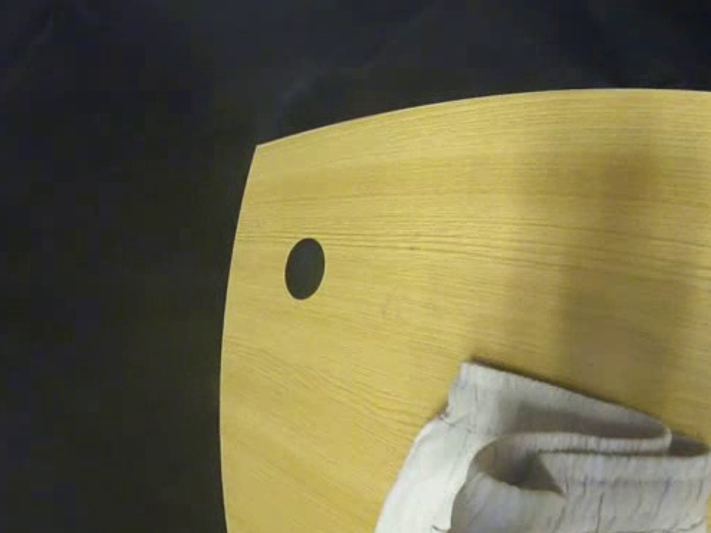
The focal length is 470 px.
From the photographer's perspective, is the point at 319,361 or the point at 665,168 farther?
the point at 319,361

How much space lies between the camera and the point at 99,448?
14.91 inches

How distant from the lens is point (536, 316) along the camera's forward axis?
0.777ft

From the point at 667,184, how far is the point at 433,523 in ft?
0.852

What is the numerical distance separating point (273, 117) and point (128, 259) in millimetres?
242

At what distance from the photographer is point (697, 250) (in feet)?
0.589

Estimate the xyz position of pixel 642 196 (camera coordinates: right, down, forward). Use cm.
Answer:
(14.6, -5.0, 20.7)

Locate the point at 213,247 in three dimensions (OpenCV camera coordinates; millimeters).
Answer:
(-157, -29, 494)

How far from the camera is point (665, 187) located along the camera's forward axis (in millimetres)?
198

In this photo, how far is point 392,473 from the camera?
0.286 m

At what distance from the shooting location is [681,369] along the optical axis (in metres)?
0.172

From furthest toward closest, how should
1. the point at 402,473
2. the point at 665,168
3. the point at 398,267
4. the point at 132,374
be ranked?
the point at 132,374 > the point at 398,267 > the point at 402,473 > the point at 665,168

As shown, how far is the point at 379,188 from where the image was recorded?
355mm

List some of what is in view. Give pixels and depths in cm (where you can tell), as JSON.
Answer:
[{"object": "table", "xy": [697, 210], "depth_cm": 18.4}, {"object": "trousers", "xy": [552, 499]}]

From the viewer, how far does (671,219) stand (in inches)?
7.60

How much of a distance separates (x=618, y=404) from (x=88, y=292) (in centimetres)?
44.9

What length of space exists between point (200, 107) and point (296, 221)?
0.197 m
